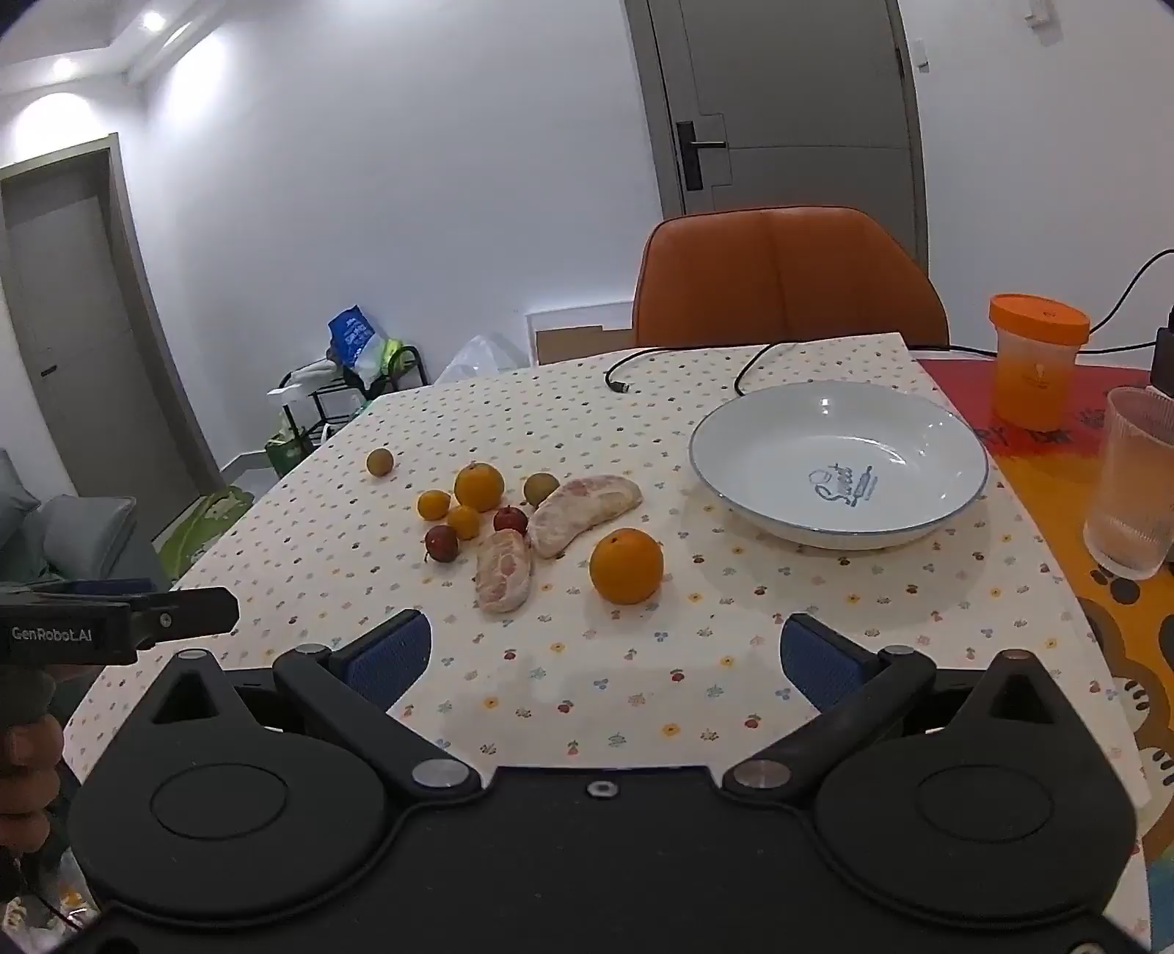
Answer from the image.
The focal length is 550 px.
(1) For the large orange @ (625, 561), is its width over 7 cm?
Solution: No
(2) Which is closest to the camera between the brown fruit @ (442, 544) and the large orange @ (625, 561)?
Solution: The large orange
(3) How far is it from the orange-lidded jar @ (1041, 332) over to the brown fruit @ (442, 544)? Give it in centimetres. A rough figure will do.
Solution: About 50 cm
